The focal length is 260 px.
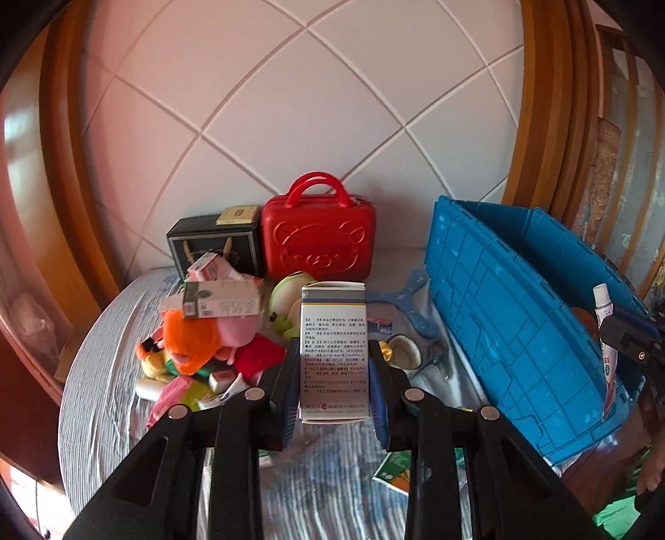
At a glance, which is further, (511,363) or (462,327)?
(462,327)

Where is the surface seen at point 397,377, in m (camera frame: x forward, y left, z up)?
(0.090, -0.024, -0.036)

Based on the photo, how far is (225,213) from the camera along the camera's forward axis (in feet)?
2.015

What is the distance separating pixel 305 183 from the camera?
54.1cm

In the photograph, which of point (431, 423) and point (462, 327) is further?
point (462, 327)

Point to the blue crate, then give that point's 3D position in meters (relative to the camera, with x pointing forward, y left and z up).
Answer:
[511, 332], at (0.326, -0.278, -0.079)

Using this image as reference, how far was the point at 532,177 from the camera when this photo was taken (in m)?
0.642

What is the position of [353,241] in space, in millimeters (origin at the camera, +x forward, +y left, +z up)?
(592, -46, 93)

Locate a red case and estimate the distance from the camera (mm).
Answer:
(320, 245), 592 mm

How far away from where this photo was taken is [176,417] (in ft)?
0.198

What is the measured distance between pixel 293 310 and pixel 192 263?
1.072 feet

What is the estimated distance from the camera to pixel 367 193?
0.703 meters

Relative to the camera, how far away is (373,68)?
0.475m

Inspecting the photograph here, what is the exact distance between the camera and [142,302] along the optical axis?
0.583 meters

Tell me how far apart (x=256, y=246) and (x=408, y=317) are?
0.407 metres

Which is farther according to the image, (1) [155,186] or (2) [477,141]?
(2) [477,141]

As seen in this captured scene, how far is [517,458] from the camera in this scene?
0.046 m

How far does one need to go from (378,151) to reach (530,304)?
1.771 feet

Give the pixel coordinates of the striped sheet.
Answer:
(108,386)

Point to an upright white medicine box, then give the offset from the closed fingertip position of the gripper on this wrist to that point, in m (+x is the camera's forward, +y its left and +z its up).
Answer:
(335, 349), offset (-0.029, -0.001, 0.008)

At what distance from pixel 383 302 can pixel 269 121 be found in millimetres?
532

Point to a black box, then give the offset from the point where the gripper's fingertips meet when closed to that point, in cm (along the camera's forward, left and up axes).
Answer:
[214, 245], offset (45.7, 29.4, 12.5)
